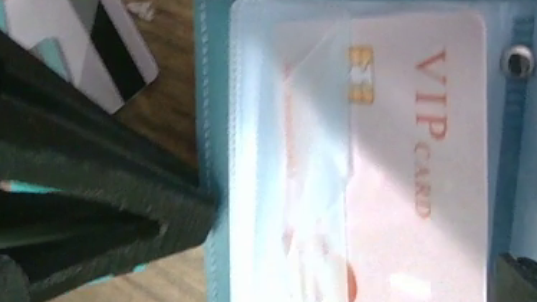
With the wrist camera held in place, toward which side should the black-striped card seen at (95, 30) be moved to centre it horizontally in the image?
Answer: right
Which is it in the photo: is the black-striped card seen at (95, 30) to the left or to the right of the white-pink VIP card seen at (411, 174)?
Answer: left
Which way in the image should the gripper move, vertically, to back off from the black-striped card seen at (95, 30)? Reply with up or down.
Answer: down
To get to the white-pink VIP card seen at (411, 174), which way along the depth axis does the black-striped card seen at (95, 30) move, closer to the camera or farther from it?
Answer: closer
To bring the white-pink VIP card seen at (411, 174) over to the black-striped card seen at (95, 30), does the robot need to move it down or up in the image?
Answer: up
